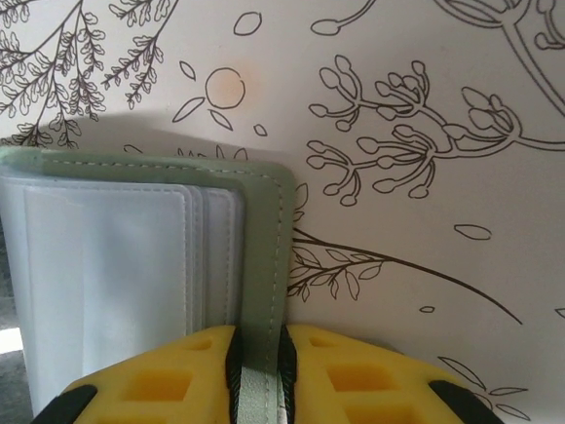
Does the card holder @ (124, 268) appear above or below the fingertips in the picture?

above

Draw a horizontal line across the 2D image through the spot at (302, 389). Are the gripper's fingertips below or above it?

above

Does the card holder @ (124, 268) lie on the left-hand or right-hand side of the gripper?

left

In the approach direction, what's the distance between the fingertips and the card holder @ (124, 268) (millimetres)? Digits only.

9

